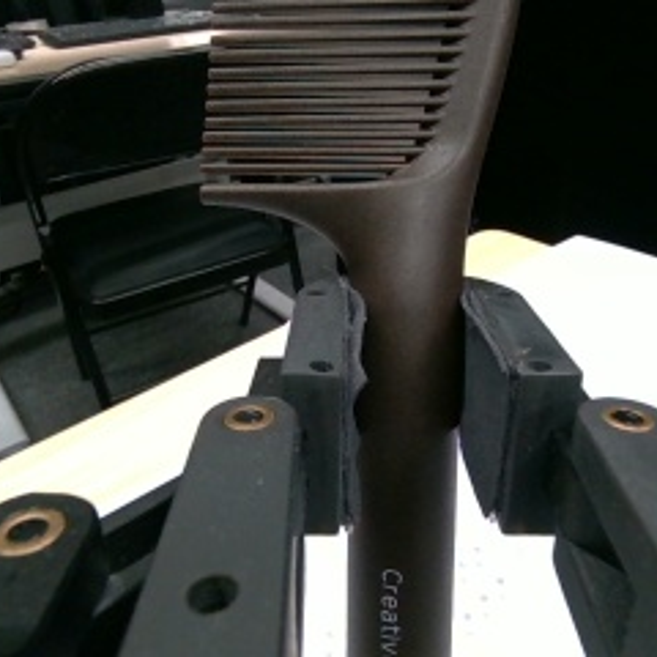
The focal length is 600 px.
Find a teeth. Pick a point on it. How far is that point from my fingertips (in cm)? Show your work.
Where the fingertips would meet: at (417, 339), depth ≈ 11.2 cm
Teeth: at (332, 69), depth ≈ 9.9 cm
Forward = object depth - fingertip depth = 9.9 - 11.2 = -1.3 cm
Right of the fingertips ≈ -1.5 cm
Down from the fingertips ≈ -4.5 cm
Straight-line distance = sqrt(forward^2 + right^2 + down^2) = sqrt((-1.3)^2 + (-1.5)^2 + (-4.5)^2) = 4.9 cm
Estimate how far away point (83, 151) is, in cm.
90.4
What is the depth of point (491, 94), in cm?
9.8
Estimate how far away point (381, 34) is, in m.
0.10
